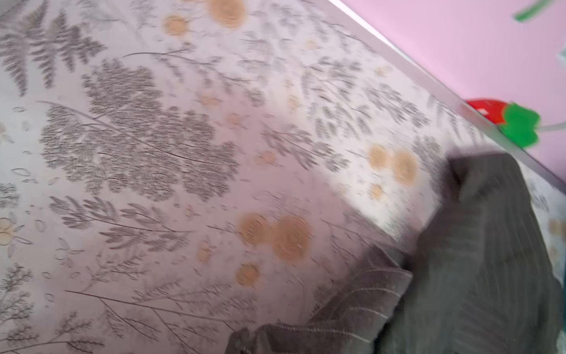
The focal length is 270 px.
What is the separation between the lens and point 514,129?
1.507ft

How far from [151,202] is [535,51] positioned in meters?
0.44

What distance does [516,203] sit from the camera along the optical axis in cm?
39.5

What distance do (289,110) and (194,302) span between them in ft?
0.64

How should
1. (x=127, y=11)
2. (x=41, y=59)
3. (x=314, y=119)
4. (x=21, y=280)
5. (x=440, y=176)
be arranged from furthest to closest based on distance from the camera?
(x=440, y=176), (x=314, y=119), (x=127, y=11), (x=41, y=59), (x=21, y=280)

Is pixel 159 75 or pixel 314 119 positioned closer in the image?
pixel 159 75

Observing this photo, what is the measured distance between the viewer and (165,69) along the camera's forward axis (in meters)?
0.23

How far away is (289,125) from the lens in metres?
0.28

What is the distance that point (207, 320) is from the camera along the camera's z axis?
21.8 centimetres

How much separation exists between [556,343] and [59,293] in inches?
25.56

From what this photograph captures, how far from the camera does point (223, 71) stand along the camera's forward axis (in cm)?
25.7

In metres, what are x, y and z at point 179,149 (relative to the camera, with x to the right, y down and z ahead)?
(-0.092, -0.022, 0.227)

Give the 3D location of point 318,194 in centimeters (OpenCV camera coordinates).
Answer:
(3.5, 1.8, 28.8)

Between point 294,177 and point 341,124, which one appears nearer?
point 294,177

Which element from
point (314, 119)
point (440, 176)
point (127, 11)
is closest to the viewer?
point (127, 11)

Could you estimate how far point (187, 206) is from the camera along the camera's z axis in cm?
22.4

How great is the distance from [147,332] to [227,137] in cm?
16.8

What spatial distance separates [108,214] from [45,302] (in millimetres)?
70

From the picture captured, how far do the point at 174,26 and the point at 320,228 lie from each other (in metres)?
0.23

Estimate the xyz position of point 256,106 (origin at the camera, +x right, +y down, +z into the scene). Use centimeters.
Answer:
(-2.8, -6.4, 26.8)

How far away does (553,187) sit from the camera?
51.0 centimetres

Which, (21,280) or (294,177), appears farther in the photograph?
(294,177)

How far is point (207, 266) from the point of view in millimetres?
225
